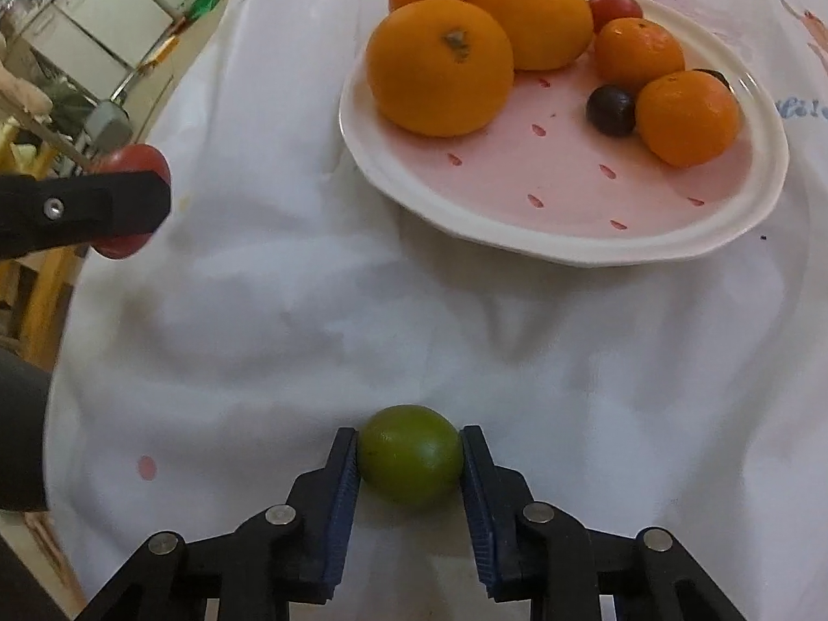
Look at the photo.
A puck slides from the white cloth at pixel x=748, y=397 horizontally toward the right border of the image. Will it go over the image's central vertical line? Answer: No
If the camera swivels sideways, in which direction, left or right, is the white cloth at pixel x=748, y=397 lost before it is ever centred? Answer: Left
